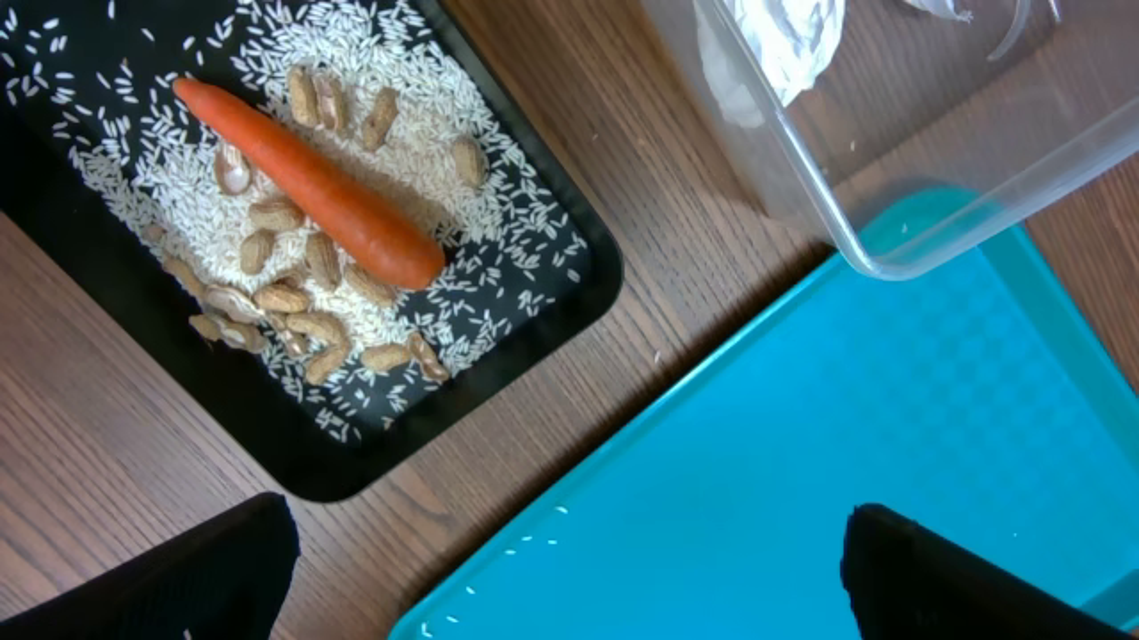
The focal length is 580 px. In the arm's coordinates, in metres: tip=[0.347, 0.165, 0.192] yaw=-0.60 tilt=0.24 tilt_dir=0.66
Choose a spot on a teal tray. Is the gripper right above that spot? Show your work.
Teal tray: at (922, 397)
Going straight down, the gripper lands at: (540, 299)
Gap right in the picture: about 0.206 m
Gap up in the picture: about -0.054 m
Picture right, in the arm's axes = (cos(yaw), sin(yaw)) = (cos(-0.60), sin(-0.60)) = (0.825, -0.565)
Picture up, in the arm's axes = (-sin(yaw), cos(yaw)) = (0.565, 0.825)
Move = gap right * picture right + gap up * picture up = 0.206 * (0.825, -0.565) + (-0.054) * (0.565, 0.825) = (0.139, -0.161) m
New position = tip + move = (0.347, 0.165) + (0.139, -0.161) = (0.486, 0.004) m
Length of the move = sqrt(0.139^2 + (-0.161)^2) = 0.213 m
Lined up (within 0.02 m)? 0.213 >= 0.02, so no
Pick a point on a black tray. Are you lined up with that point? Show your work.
Black tray: at (317, 468)
Going straight down, the gripper lands at: (540, 299)
Gap right in the picture: about -0.110 m
Gap up in the picture: about -0.081 m
Picture right, in the arm's axes = (cos(yaw), sin(yaw)) = (cos(-0.60), sin(-0.60)) = (0.825, -0.565)
Picture up, in the arm's axes = (-sin(yaw), cos(yaw)) = (0.565, 0.825)
Move = gap right * picture right + gap up * picture up = -0.110 * (0.825, -0.565) + (-0.081) * (0.565, 0.825) = (-0.137, -0.005) m
New position = tip + move = (0.347, 0.165) + (-0.137, -0.005) = (0.210, 0.160) m
Length of the move = sqrt((-0.137)^2 + (-0.005)^2) = 0.137 m
Lined up (within 0.02 m)? 0.137 >= 0.02, so no
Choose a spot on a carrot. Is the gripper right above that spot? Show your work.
Carrot: at (358, 216)
Going straight down, the gripper lands at: (540, 299)
Gap right in the picture: about -0.078 m
Gap up in the picture: about 0.041 m
Picture right, in the arm's axes = (cos(yaw), sin(yaw)) = (cos(-0.60), sin(-0.60)) = (0.825, -0.565)
Picture up, in the arm's axes = (-sin(yaw), cos(yaw)) = (0.565, 0.825)
Move = gap right * picture right + gap up * picture up = -0.078 * (0.825, -0.565) + 0.041 * (0.565, 0.825) = (-0.041, 0.078) m
New position = tip + move = (0.347, 0.165) + (-0.041, 0.078) = (0.306, 0.243) m
Length of the move = sqrt((-0.041)^2 + 0.078^2) = 0.088 m
Lined up (within 0.02 m)? 0.088 >= 0.02, so no
